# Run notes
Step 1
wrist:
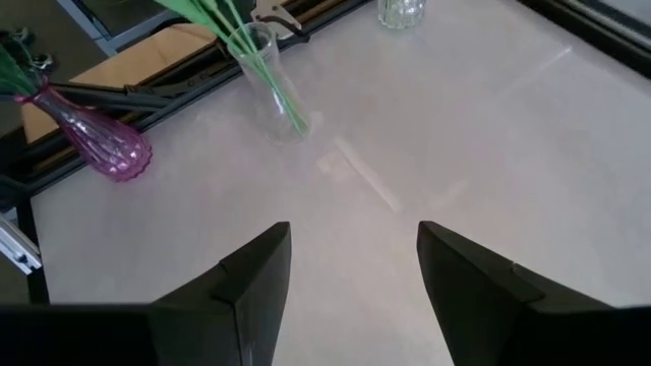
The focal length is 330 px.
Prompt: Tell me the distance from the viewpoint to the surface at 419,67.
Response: approx. 441 mm

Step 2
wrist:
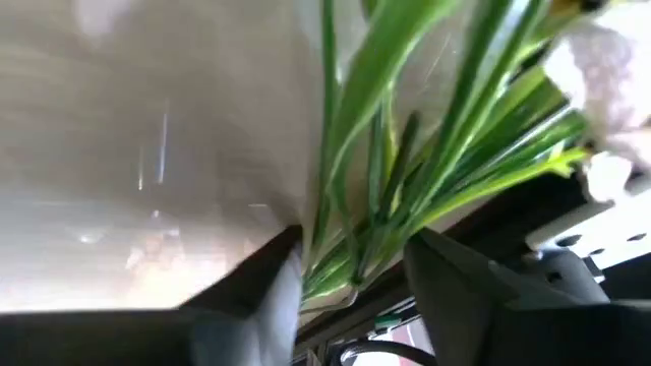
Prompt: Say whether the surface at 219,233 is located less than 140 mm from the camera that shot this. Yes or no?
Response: yes

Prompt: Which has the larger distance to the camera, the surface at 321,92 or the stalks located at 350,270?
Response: the stalks located at 350,270

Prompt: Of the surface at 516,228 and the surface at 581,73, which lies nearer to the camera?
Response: the surface at 581,73

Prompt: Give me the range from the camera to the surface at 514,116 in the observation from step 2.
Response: approx. 83 mm

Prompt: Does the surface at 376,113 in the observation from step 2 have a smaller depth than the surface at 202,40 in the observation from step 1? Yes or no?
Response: yes

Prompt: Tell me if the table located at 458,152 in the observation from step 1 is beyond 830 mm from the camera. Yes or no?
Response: no

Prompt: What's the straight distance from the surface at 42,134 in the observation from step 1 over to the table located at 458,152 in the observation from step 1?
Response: approx. 570 mm

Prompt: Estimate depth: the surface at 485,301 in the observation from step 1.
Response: approx. 70 mm

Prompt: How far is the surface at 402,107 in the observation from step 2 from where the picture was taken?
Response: approx. 74 mm

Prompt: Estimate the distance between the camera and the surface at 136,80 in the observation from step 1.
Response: approx. 504 mm

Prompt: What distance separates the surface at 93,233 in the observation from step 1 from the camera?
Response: approx. 407 mm

